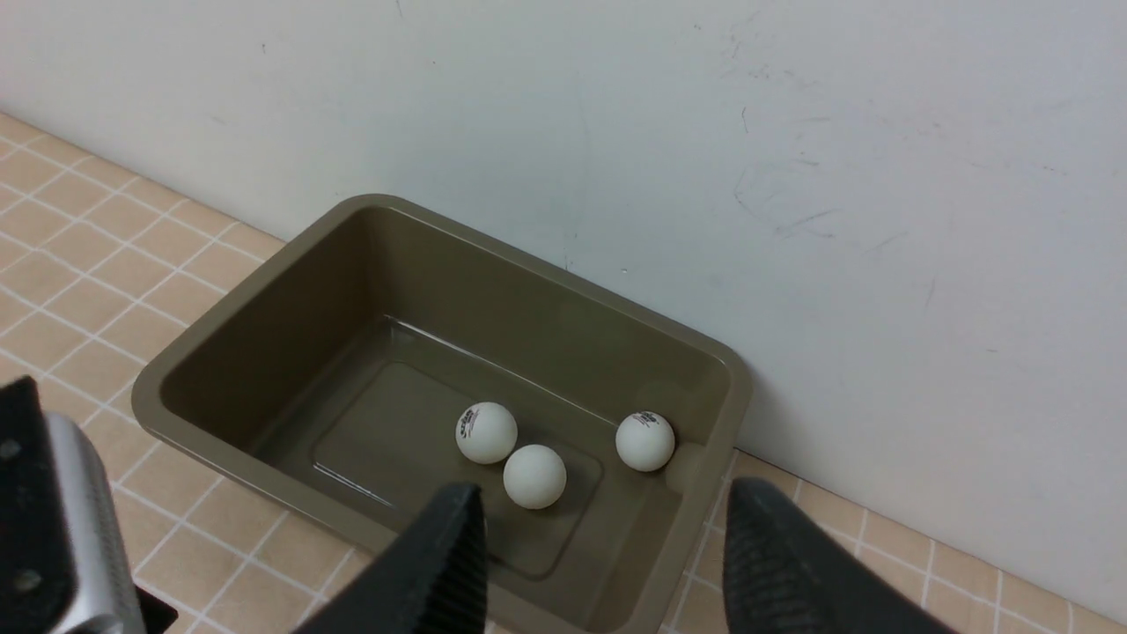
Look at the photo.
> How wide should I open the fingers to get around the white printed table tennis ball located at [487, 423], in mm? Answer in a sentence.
The white printed table tennis ball located at [487, 423] is approximately 40 millimeters in width.
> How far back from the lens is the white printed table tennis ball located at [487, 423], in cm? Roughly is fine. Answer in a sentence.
The white printed table tennis ball located at [487, 423] is at a depth of 51 centimeters.
